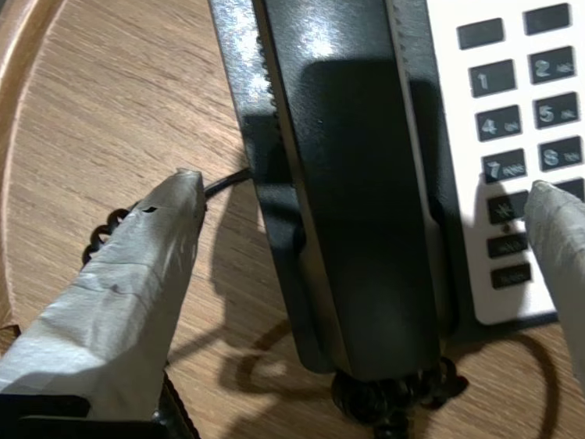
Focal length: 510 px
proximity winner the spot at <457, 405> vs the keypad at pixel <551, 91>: The keypad at pixel <551, 91>
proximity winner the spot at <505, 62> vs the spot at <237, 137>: The spot at <505, 62>
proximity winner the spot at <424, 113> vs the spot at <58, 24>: The spot at <424, 113>
